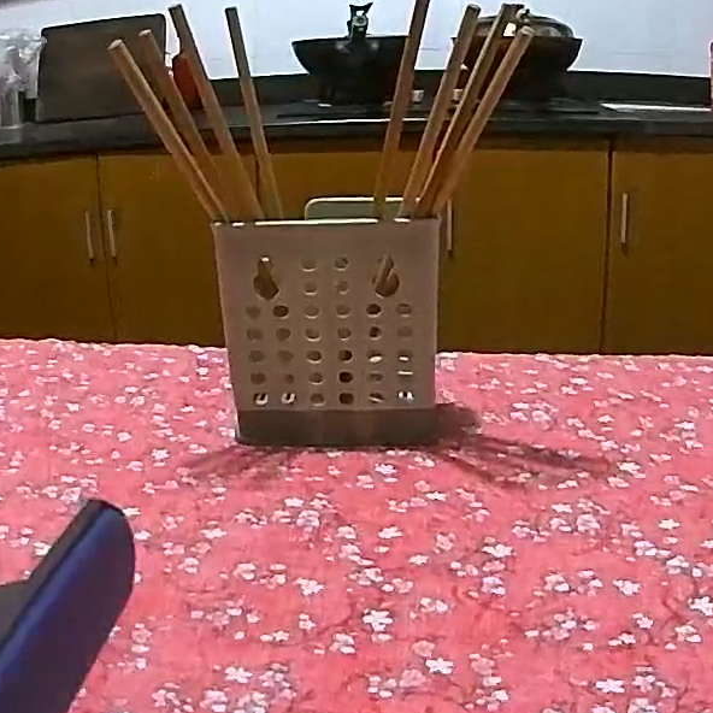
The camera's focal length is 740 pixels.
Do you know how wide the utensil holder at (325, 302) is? 5.0 inches
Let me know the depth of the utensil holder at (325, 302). 17.0 inches
